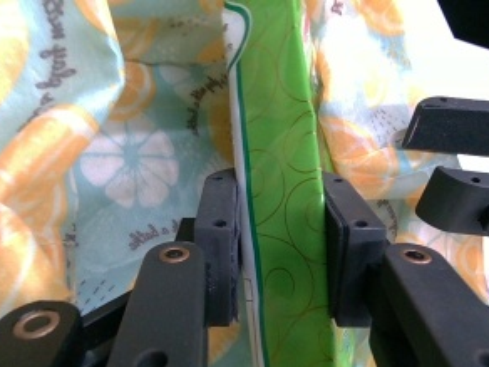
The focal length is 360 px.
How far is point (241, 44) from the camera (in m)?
0.098
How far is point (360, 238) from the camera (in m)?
0.078
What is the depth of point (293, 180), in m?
0.090
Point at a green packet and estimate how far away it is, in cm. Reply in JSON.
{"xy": [302, 347], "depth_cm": 8.9}
